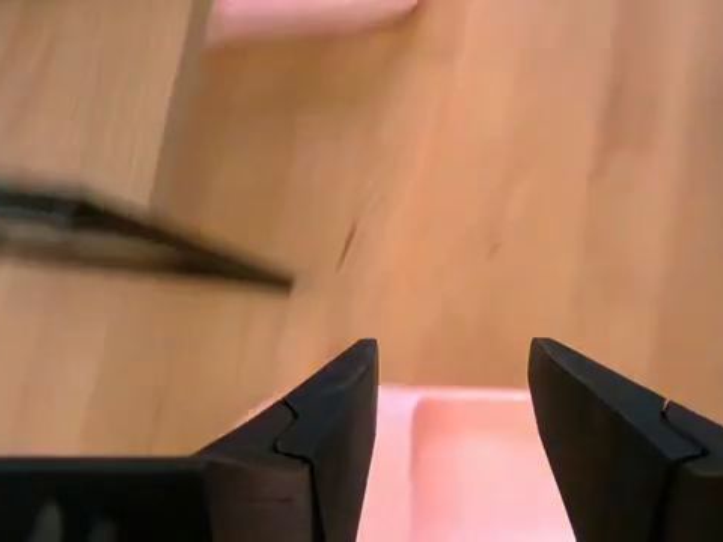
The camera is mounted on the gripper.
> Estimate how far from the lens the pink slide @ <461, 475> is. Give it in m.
I'd say 0.267 metres.
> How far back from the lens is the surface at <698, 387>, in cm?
25.5 centimetres.
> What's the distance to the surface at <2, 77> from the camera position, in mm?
354 millimetres.
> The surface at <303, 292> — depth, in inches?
Its depth is about 11.7 inches.
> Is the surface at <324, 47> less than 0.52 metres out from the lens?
Yes
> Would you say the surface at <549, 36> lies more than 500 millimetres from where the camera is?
No
